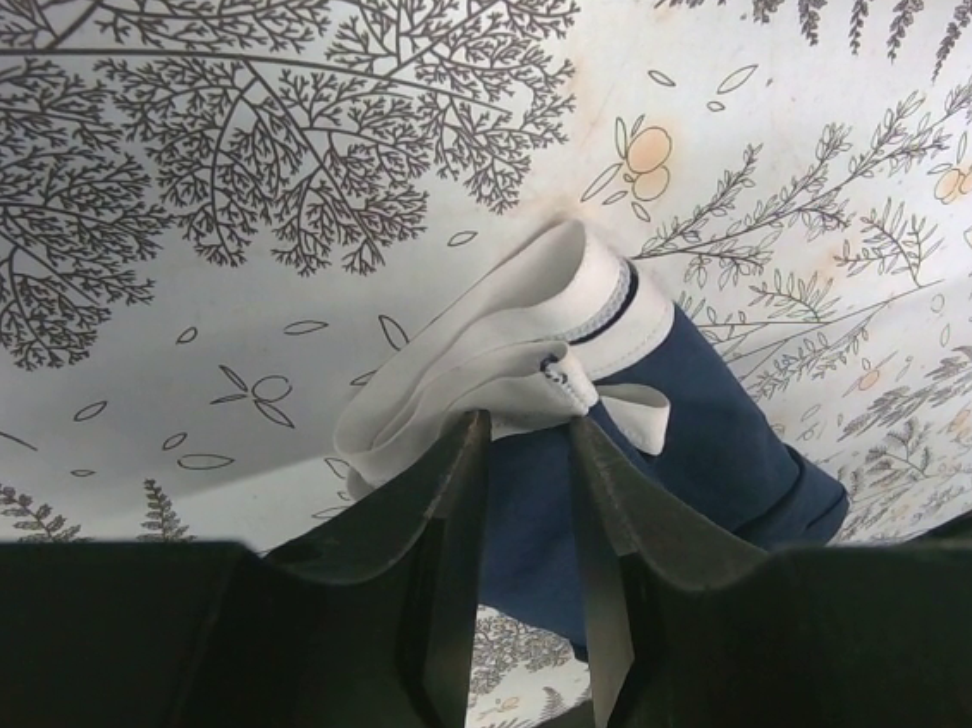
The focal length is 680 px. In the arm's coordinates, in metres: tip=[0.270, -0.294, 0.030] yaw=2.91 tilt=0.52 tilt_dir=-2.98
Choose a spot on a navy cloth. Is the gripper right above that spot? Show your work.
Navy cloth: pixel (725, 462)
Where the gripper would land: (527, 430)
Error right in the picture ~ 0.061 m
Error up in the picture ~ -0.038 m
Picture right, in the arm's axes = (cos(yaw), sin(yaw)) = (cos(2.91), sin(2.91)) = (-0.973, 0.230)
Picture up, in the arm's axes = (-sin(yaw), cos(yaw)) = (-0.230, -0.973)
Move = error right * picture right + error up * picture up = 0.061 * (-0.973, 0.230) + (-0.038) * (-0.230, -0.973) = (-0.051, 0.051) m
New position = tip + move = (0.270, -0.294) + (-0.051, 0.051) = (0.219, -0.243) m
Distance to move = sqrt((-0.051)**2 + 0.051**2) = 0.072 m
Lined up (within 0.02 m)? 0.072 >= 0.02, so no
